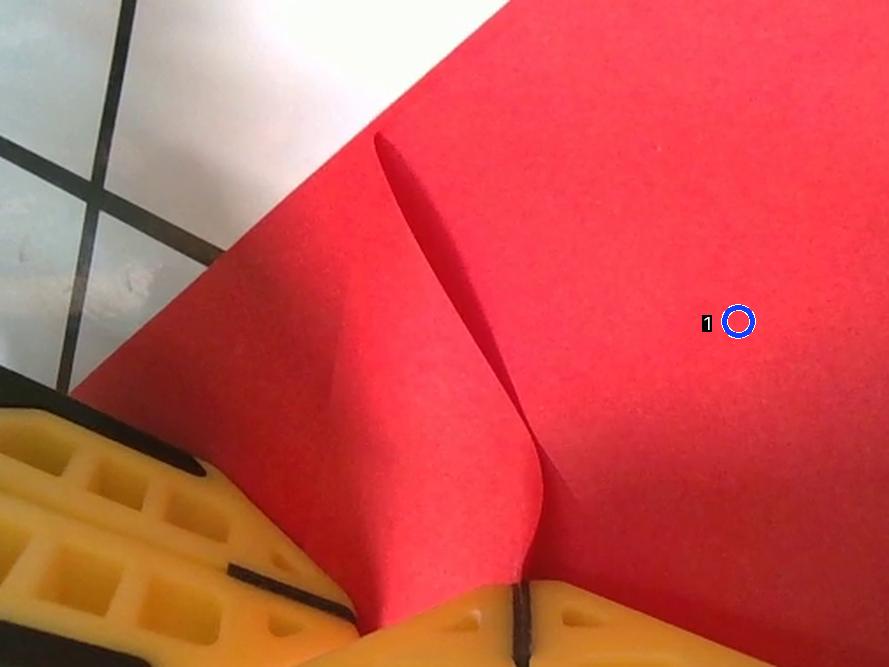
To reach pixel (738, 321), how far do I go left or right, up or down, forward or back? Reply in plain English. Pixel (738, 321) is 2.4 cm right, 4.1 cm up and 0.5 cm forward.
